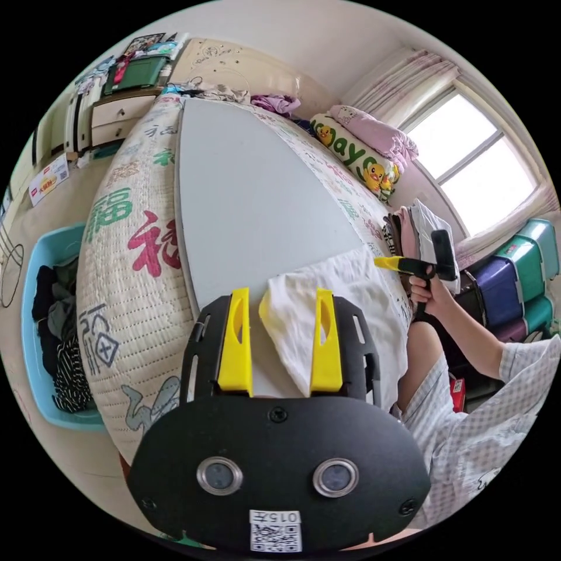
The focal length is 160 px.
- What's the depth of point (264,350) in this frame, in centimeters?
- The depth is 16.9cm.
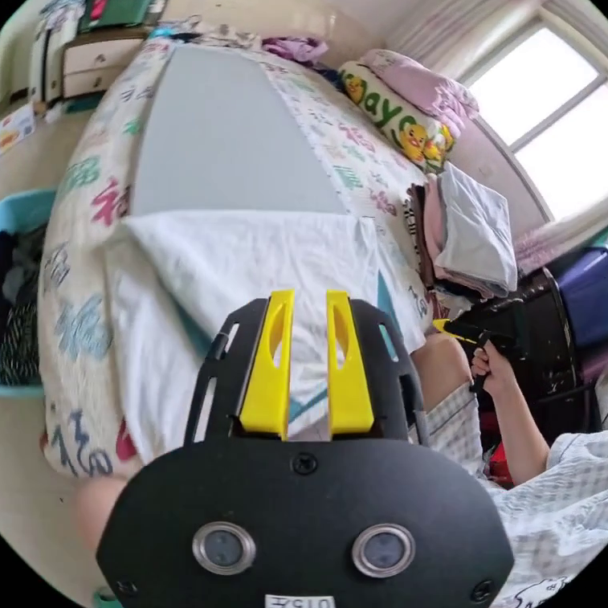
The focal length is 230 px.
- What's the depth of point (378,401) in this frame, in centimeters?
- The depth is 6.7cm.
